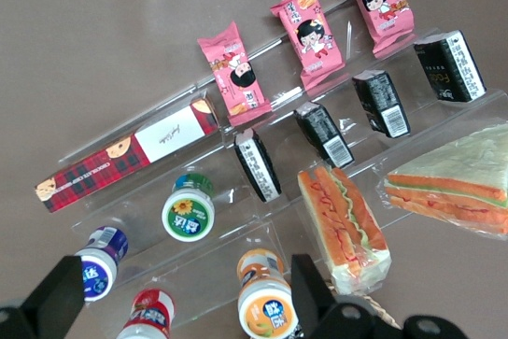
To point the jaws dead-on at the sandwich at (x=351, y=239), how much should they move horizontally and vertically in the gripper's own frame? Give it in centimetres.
Right: 12.8 centimetres, down: 5.6 centimetres.
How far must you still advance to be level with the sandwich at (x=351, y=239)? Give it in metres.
0.148 metres.
